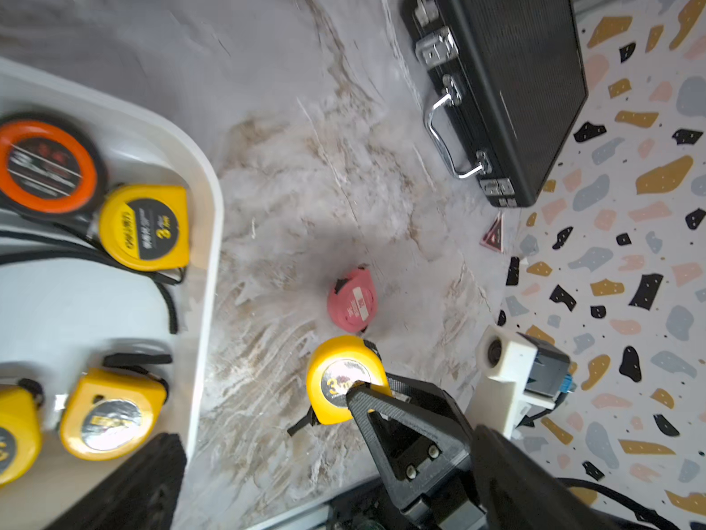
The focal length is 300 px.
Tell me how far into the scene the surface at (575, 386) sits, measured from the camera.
About 55.0 cm

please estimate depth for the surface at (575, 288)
About 55.8 cm

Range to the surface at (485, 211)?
About 49.2 cm

